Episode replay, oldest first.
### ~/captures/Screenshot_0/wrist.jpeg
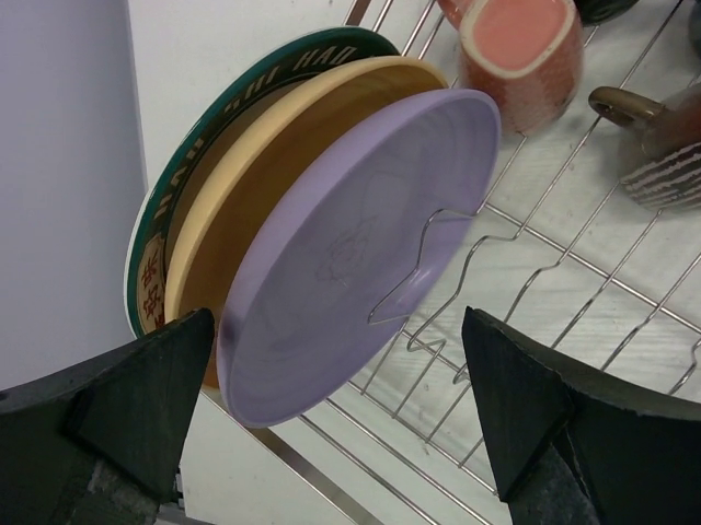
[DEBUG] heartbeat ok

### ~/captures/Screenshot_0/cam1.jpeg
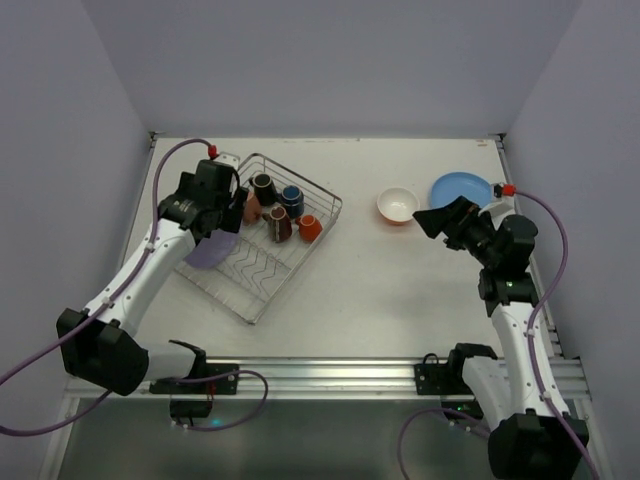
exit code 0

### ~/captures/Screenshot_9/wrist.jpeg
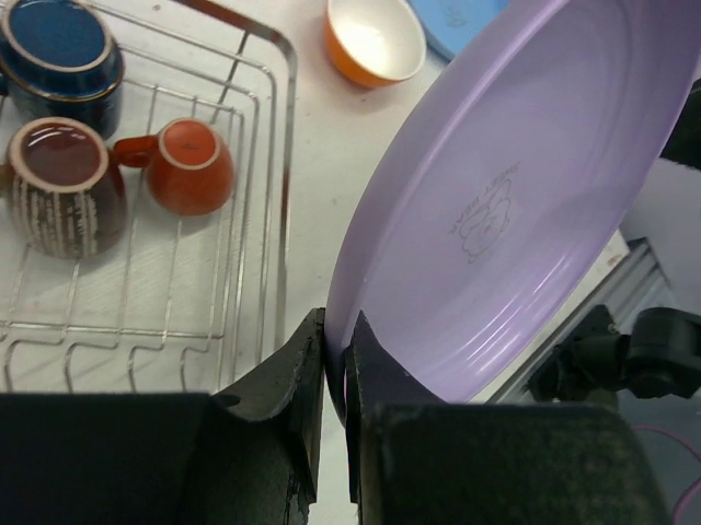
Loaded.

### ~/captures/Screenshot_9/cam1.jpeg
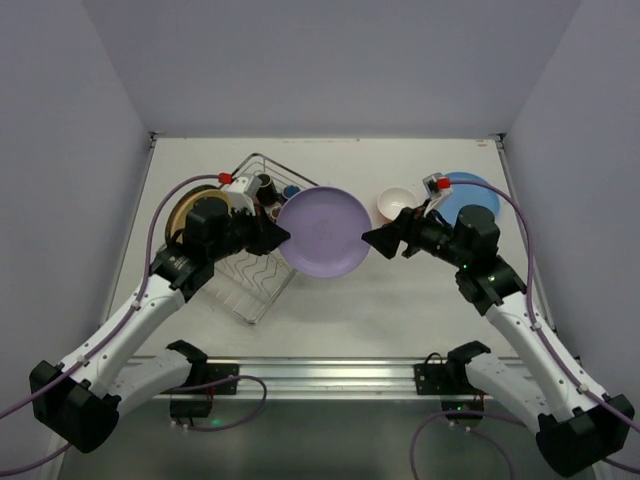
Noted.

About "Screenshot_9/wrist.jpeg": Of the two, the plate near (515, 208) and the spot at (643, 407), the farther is the spot at (643, 407).
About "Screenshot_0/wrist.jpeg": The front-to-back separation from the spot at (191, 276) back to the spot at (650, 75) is 4.1 in.
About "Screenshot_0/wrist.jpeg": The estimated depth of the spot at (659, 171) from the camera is 7.7 in.
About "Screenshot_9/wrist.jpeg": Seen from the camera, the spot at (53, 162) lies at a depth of 8.3 in.
